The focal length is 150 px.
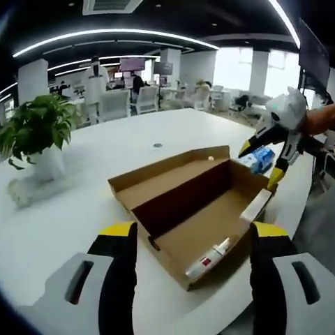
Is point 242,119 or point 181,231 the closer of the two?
point 181,231

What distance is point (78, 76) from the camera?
15.020 ft

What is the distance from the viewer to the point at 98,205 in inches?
14.15

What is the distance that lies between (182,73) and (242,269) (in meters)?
7.645

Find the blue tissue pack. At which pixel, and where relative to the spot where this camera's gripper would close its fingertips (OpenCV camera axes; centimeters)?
(262, 158), offset (31.4, -7.5, 32.0)

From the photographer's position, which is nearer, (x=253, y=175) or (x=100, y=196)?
(x=253, y=175)

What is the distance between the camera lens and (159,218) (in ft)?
0.967

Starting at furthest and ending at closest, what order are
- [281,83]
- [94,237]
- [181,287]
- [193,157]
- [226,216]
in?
[281,83]
[193,157]
[226,216]
[94,237]
[181,287]

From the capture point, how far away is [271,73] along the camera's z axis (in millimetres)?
3196

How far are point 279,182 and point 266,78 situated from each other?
16.578 feet

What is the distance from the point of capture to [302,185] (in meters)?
0.372

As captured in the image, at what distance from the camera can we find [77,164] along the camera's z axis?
20.78 inches

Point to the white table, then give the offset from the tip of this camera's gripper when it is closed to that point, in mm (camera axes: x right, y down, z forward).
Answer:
(85,188), offset (-277, 21, 289)

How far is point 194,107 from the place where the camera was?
119.62 inches

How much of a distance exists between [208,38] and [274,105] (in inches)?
237.19

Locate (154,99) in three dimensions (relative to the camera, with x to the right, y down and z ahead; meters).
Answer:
(-0.314, -1.451, 2.955)

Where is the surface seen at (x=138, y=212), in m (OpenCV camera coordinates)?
(-0.052, 0.080, 0.256)

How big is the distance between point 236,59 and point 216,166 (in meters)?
5.869

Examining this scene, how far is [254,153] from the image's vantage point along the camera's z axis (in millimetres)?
464
